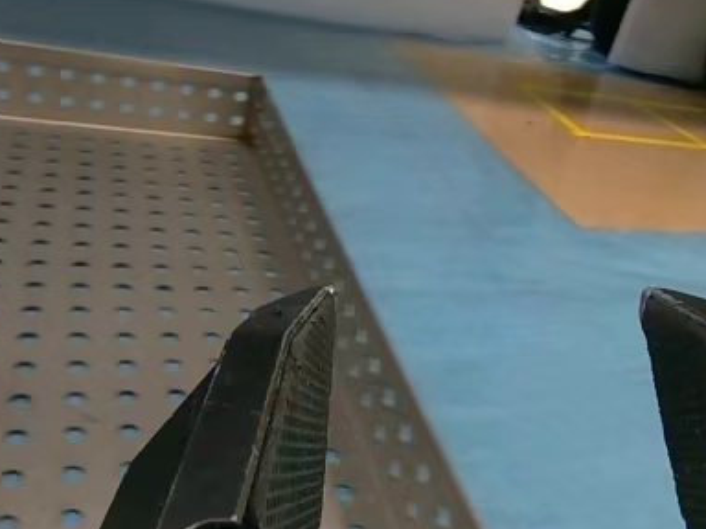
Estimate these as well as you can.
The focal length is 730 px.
<question>How far is point 388,287 from point 681,337 in mm? Number only.</question>
<answer>222</answer>
<question>From where the camera sits, does point 4,270 lie nearer than point 681,337?</question>
<answer>no</answer>
<question>What's the depth of point 59,147 in this frame in mm? Number only.</question>
<answer>367</answer>
<question>Can you tell how far point 557,390 is from the camera in mm? Number only.</question>
<answer>267</answer>
<question>Could you work out the distance between point 307,410 and point 59,147 in mm? Number only.</question>
<answer>323</answer>
